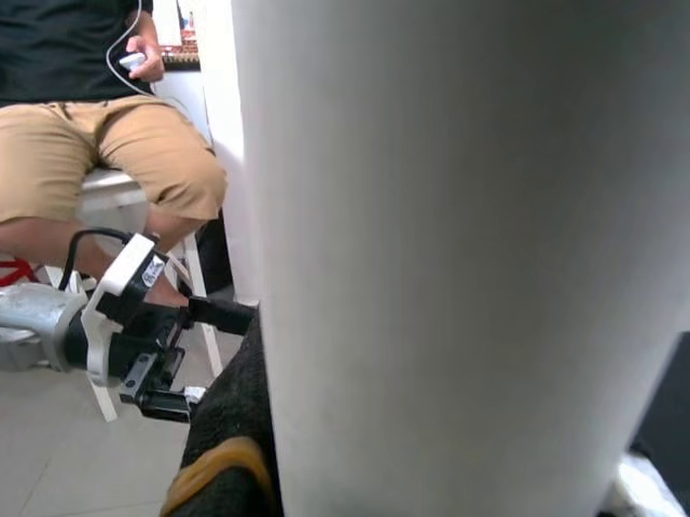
Can you tell how far the spot at (587, 125) is from the camera?
Answer:
4.3 centimetres
If you stretched a string from the spot at (587, 125) straight to the spot at (225, 375), how long would it be?
Answer:
6.3 centimetres
Could you tell me how far apart the spot at (37, 124) and the spot at (337, 367) really are?
Answer:
105.6 centimetres
Out of the spot at (337, 367) and the spot at (135, 360), which is closer in?
Answer:
The spot at (337, 367)
What's the depth to the spot at (121, 102)?
Answer:
96.1 centimetres
Please give distance of the spot at (121, 102) from the spot at (135, 360).
Answer:
87.3 centimetres
